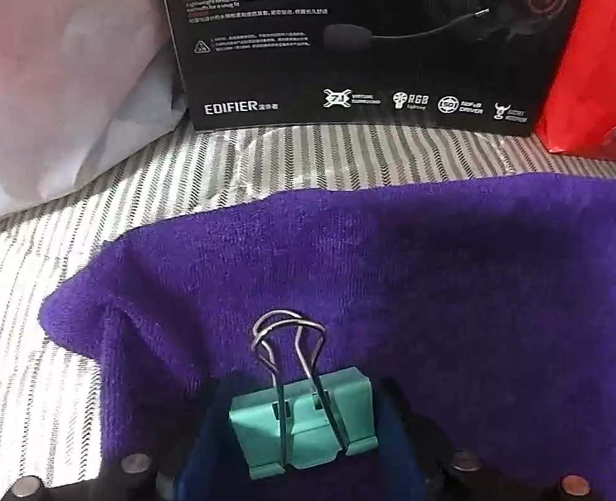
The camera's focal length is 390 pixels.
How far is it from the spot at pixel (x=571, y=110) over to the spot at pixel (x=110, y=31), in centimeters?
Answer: About 25 centimeters.
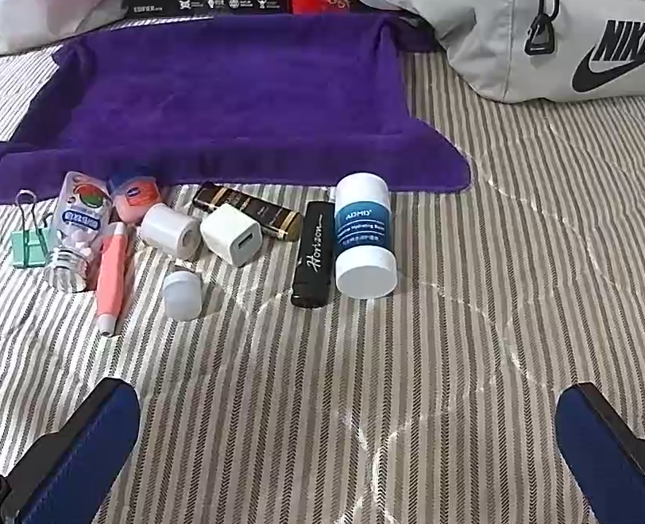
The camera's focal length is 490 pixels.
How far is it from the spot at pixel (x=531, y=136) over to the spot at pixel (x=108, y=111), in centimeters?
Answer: About 39 centimeters.
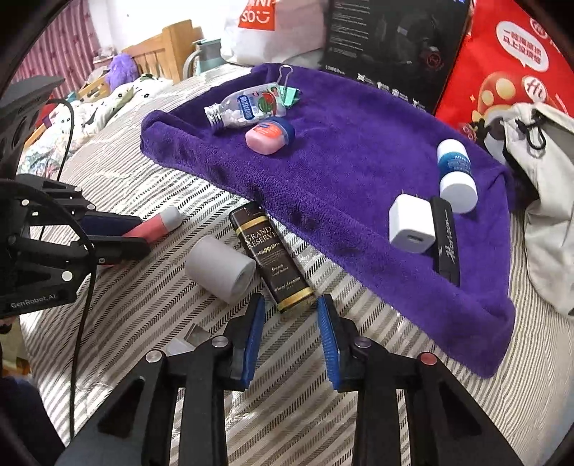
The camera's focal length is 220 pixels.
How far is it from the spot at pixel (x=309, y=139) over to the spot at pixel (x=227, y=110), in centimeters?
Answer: About 9 centimeters.
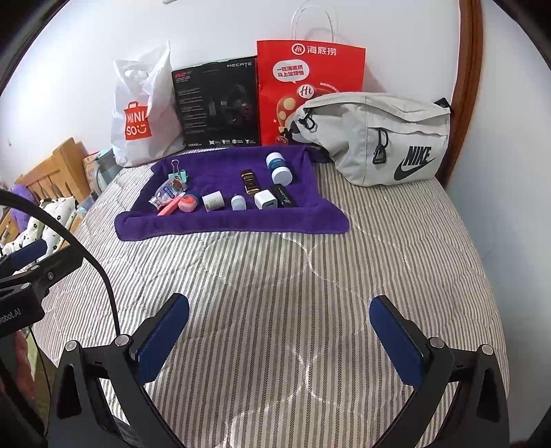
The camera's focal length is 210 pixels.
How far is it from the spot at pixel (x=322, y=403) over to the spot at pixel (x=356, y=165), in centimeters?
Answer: About 37 centimeters.
